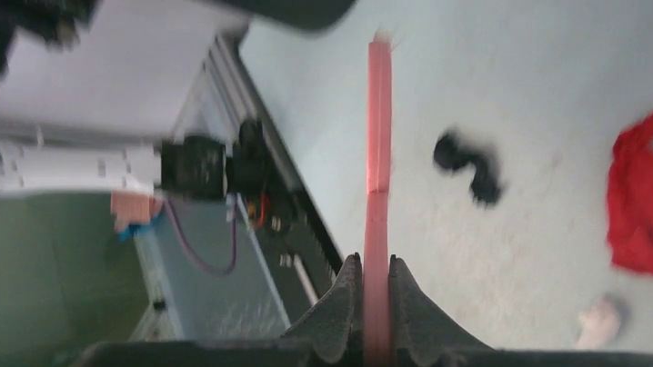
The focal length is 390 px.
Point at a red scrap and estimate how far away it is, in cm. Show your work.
Location: (643, 235)
Edge pixels: (628, 127), (651, 274)
Span in pixels = sqrt((651 - 628)**2 + (274 - 127)**2) = 149 px
True span ~ 10.8 cm
Depth = focal length * true span / span in pixels = 390 * 10.8 / 149 = 28.3 cm
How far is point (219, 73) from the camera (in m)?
0.71
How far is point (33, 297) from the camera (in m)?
1.43
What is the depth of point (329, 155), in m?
0.52
